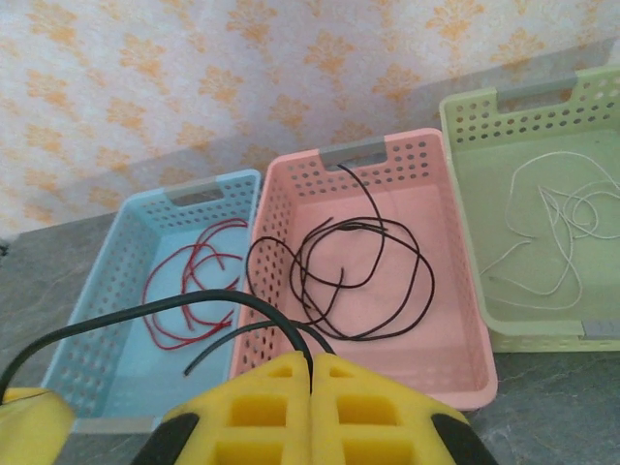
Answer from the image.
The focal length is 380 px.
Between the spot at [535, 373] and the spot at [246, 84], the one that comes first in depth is the spot at [535, 373].
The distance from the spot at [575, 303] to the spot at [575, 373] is 0.064 metres.
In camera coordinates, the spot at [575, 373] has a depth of 0.319 metres.
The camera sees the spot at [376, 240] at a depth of 0.455 metres.
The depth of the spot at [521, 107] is 0.442 metres.
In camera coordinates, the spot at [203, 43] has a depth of 0.437 metres.
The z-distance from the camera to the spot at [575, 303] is 0.347 metres.
